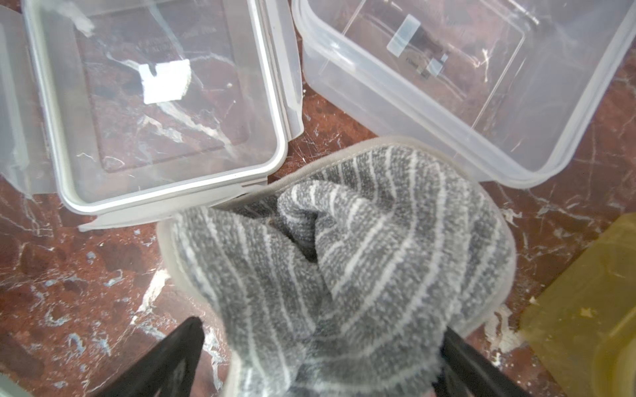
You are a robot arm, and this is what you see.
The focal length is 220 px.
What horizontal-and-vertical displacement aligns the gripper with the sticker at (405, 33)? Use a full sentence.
Aiming the tool tip at the sticker at (405, 33) without moving forward requires 79 millimeters right and 121 millimeters up.
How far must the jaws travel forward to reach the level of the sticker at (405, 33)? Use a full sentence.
Along the gripper's pointing direction, the sticker at (405, 33) lies ahead of the fingertips by 167 millimeters.
